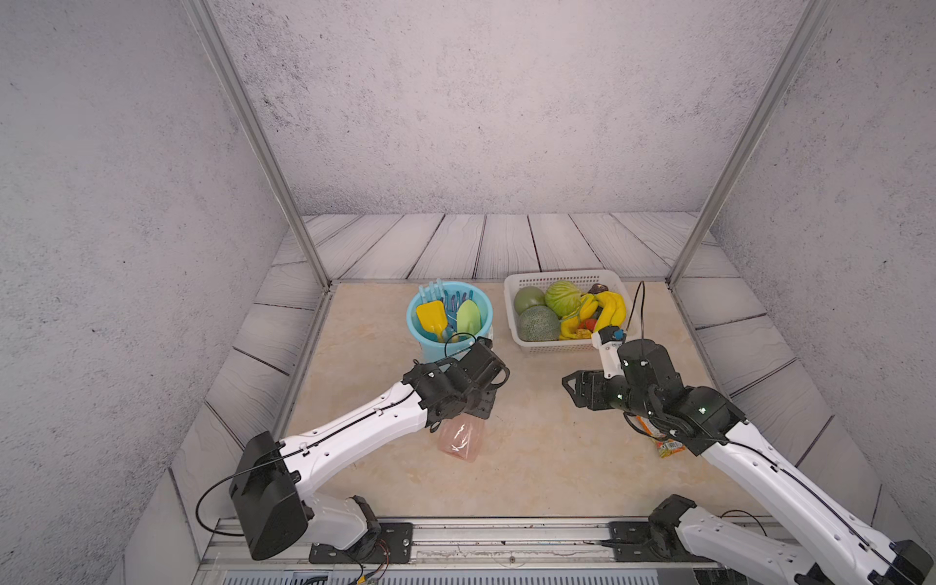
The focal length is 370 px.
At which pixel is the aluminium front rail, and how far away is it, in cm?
(520, 543), 75.7 cm
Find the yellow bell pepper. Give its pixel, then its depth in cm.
(570, 328), 104.0 cm
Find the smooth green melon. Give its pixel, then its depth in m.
(526, 297), 1.090 m
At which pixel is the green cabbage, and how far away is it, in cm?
(563, 298), 100.7 cm
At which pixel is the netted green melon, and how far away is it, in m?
(536, 322), 0.973 m
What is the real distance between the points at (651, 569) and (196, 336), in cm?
98.8
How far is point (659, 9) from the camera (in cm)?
73.0
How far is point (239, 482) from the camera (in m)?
0.44
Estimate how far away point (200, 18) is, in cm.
71.1
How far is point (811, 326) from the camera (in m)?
0.76
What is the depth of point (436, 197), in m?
1.04
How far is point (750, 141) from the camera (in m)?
0.89
